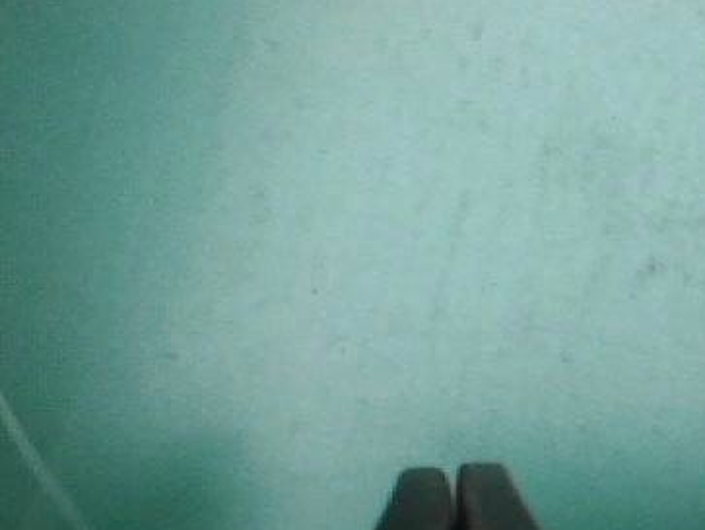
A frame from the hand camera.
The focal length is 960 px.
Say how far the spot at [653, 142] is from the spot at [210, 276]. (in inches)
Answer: 5.1in
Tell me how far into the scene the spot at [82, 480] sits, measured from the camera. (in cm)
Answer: 20.9cm
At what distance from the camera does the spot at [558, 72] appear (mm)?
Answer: 260mm
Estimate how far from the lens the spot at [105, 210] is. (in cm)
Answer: 21.9cm
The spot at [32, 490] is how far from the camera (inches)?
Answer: 8.1in
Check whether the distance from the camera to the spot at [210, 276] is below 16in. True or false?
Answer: True
